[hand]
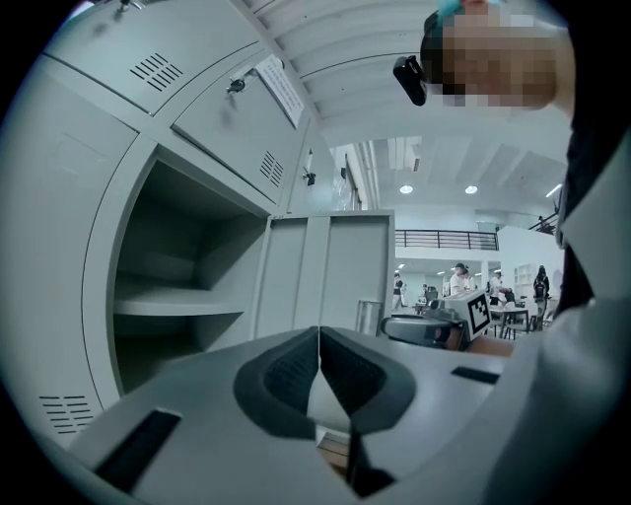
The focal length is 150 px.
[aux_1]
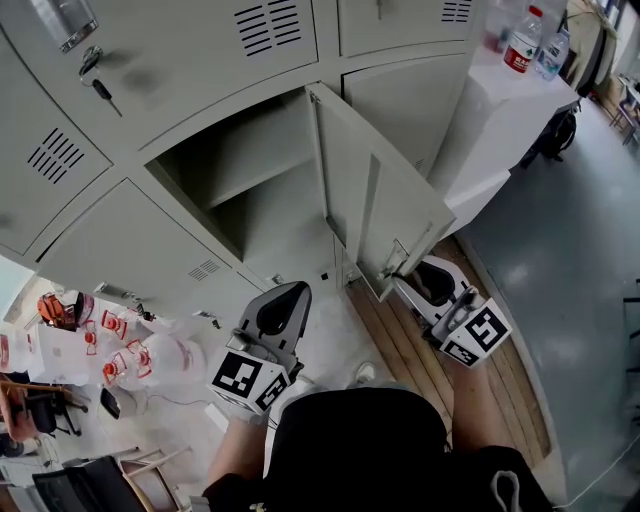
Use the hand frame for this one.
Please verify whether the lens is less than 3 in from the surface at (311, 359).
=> No.
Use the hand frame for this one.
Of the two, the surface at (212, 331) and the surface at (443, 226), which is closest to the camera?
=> The surface at (212, 331) sits closer.
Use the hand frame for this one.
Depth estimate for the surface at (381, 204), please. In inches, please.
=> 228.1 in.
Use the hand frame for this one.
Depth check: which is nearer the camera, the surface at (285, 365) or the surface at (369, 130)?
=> The surface at (285, 365), I think.
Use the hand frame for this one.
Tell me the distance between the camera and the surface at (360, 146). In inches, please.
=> Close to 144.8 in.
